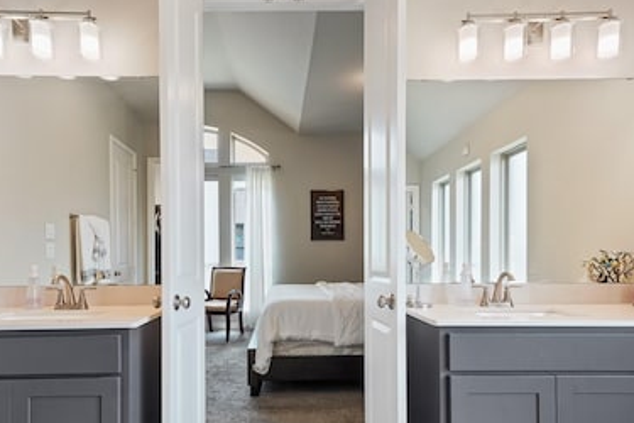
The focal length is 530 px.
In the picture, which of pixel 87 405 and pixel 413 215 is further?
pixel 413 215

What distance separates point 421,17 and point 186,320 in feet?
5.89

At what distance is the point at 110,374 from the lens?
1.85m

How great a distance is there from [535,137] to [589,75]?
0.36 metres

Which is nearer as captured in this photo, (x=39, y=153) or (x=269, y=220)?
(x=39, y=153)

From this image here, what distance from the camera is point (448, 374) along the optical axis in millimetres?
1937

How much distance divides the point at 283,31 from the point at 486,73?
7.07 ft

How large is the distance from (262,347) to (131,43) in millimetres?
2319

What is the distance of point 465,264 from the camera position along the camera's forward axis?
8.80 ft

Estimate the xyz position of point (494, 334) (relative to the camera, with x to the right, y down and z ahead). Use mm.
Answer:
(641, 449, 1949)

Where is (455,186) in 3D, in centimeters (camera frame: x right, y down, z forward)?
(75, -13, 297)

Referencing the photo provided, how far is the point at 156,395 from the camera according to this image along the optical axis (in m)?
2.15

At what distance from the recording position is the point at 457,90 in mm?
2698

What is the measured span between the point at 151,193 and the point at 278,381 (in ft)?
6.83

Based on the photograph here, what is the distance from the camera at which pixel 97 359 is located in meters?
1.85

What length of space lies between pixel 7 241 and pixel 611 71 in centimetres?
301

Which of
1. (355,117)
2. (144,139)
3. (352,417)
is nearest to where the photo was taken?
(144,139)

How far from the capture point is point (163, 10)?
2012 millimetres

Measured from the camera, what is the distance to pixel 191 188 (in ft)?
7.66

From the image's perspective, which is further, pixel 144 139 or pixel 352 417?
pixel 352 417

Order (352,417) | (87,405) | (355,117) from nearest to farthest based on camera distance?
(87,405), (352,417), (355,117)

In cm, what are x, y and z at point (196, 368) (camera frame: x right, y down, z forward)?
(-56, 72, 239)

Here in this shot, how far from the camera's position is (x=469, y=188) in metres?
3.02
